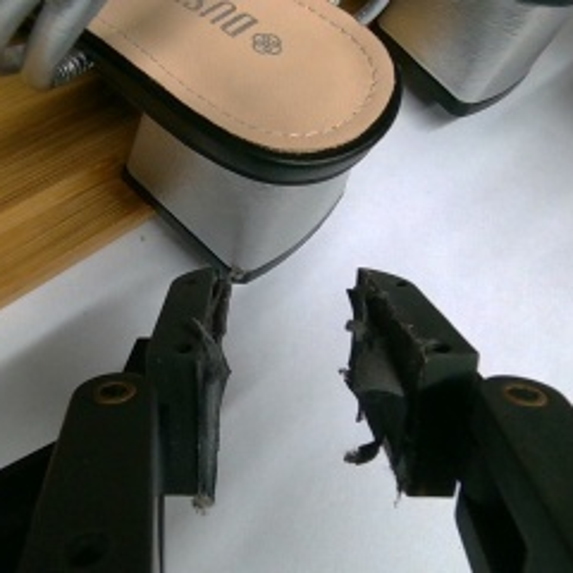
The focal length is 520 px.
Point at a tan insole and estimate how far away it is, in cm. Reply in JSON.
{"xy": [273, 65], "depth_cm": 11.3}
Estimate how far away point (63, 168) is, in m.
0.155
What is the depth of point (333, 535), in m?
0.139
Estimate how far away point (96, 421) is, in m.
0.067
